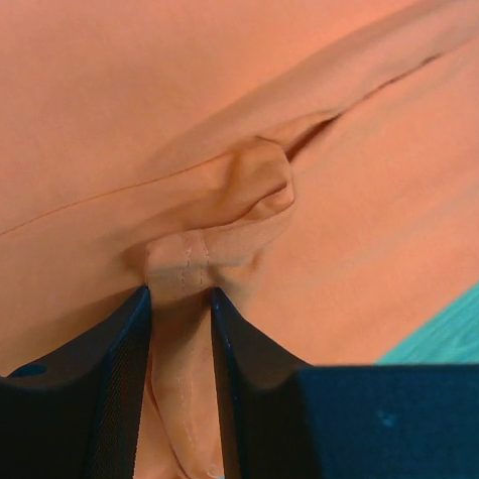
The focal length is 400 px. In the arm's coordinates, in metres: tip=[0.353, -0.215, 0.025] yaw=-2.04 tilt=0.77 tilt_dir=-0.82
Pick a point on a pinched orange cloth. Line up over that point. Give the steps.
Pinched orange cloth: at (306, 156)
Spot straight below the gripper: (180, 290)
Error right in the image: about 0.056 m
Error up in the image: about 0.050 m
Image right, in the arm's axes = (cos(yaw), sin(yaw)) = (cos(-2.04), sin(-2.04)) = (-0.452, -0.892)
Image up, in the arm's axes = (-sin(yaw), cos(yaw)) = (0.892, -0.452)
Move = error right * image right + error up * image up = 0.056 * (-0.452, -0.892) + 0.050 * (0.892, -0.452) = (0.019, -0.073) m
Target = tip + move = (0.353, -0.215) + (0.019, -0.073) = (0.372, -0.288) m
Length of the move = sqrt(0.019^2 + (-0.073)^2) = 0.075 m
Lined up before moving (within 0.02 m)? 0.075 >= 0.02, so no
